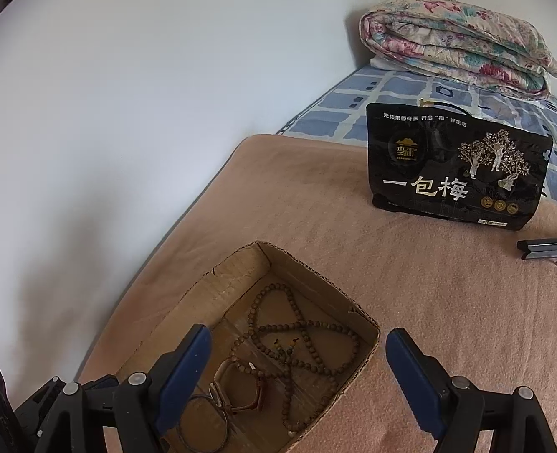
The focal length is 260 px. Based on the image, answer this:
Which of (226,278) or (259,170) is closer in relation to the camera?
(226,278)

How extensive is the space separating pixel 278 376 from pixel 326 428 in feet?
0.237

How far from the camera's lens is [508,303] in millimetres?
197

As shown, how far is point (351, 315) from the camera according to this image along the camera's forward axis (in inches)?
8.25

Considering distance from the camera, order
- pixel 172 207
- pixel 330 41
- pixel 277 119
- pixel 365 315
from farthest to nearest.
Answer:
pixel 330 41 → pixel 277 119 → pixel 172 207 → pixel 365 315

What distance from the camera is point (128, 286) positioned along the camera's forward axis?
15.15 inches

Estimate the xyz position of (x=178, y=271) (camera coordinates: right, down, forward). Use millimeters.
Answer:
(-151, 63, 362)

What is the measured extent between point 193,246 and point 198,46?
35.7cm

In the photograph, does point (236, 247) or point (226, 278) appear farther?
point (236, 247)

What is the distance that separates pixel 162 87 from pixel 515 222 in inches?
21.89

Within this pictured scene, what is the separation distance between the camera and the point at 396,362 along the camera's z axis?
90 mm

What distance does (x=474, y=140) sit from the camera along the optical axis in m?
0.213

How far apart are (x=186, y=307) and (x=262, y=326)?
8.5cm

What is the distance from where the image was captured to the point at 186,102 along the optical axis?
392mm

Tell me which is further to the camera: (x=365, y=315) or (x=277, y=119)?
(x=277, y=119)

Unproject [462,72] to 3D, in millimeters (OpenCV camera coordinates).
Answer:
(616, -570, 604)

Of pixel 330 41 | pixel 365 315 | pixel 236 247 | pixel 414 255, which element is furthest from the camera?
pixel 330 41

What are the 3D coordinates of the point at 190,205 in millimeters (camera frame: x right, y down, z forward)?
(-166, -41, 464)

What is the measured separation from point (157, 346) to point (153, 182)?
26.5cm

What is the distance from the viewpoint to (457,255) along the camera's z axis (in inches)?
10.18

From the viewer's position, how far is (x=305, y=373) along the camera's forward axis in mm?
219

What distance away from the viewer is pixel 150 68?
31.4 centimetres

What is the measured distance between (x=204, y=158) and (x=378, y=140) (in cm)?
31.8
